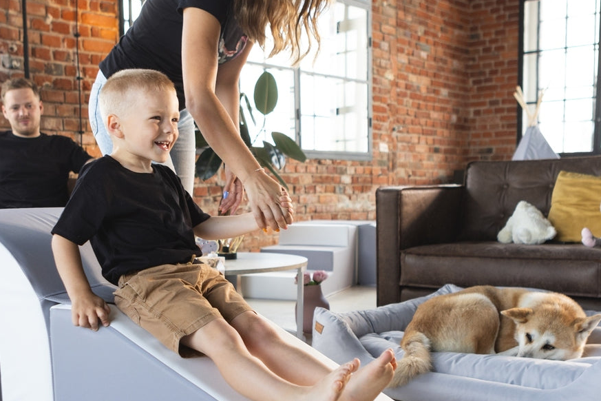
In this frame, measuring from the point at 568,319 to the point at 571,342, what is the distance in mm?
79

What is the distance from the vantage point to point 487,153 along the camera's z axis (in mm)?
8562

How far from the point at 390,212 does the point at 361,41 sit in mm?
3547

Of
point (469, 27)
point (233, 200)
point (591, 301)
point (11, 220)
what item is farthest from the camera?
point (469, 27)

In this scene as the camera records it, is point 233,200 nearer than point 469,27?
Yes

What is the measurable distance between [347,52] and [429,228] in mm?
3331

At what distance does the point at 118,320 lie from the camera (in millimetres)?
1583

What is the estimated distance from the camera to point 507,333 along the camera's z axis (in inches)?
102

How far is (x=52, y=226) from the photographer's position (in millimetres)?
1887

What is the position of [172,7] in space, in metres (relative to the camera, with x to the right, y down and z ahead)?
(-0.32, -0.48, 1.78)

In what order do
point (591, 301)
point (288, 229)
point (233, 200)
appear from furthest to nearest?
point (288, 229) → point (591, 301) → point (233, 200)

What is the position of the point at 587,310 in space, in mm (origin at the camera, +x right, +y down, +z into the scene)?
(1302, 506, 3377)

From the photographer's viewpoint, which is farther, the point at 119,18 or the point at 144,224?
the point at 119,18

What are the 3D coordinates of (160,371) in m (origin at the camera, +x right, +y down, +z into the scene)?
(-0.30, 0.37, 1.51)

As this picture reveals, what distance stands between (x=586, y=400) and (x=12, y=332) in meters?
1.58

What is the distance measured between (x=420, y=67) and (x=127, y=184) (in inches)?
258

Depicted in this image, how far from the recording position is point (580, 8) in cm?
797

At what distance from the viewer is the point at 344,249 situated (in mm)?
5237

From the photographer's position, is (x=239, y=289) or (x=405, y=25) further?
(x=405, y=25)

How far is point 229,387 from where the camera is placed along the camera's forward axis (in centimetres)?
149

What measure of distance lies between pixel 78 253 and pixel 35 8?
3171 millimetres

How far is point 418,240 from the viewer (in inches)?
154

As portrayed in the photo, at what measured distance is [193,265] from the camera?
168 cm
